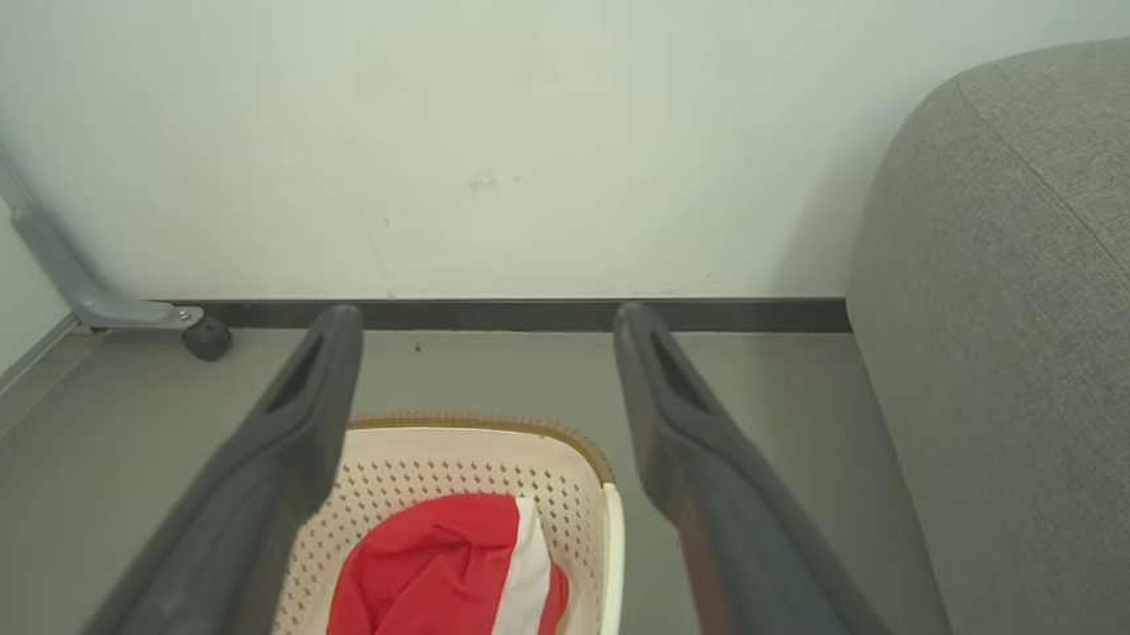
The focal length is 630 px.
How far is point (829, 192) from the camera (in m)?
0.595
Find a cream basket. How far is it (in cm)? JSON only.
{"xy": [449, 455], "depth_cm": 51.8}
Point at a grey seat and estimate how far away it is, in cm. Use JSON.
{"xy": [1113, 338], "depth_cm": 25.2}
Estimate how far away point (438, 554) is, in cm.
52.2
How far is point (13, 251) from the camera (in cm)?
78.3
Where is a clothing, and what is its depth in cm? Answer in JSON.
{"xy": [442, 606], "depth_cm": 49.0}
